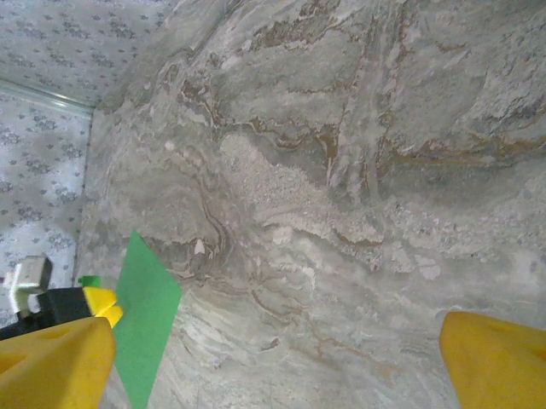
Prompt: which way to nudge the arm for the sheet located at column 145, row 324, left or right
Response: Hmm, left.

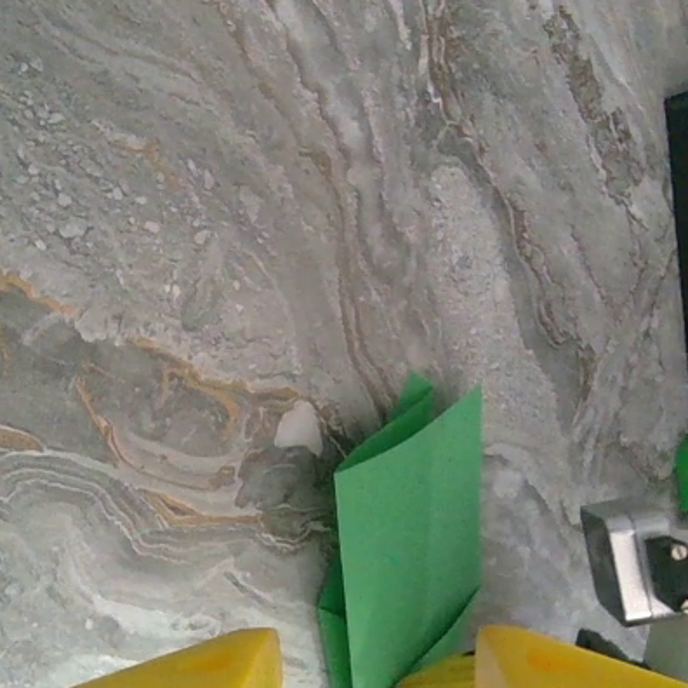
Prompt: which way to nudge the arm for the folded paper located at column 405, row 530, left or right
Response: Hmm, right.

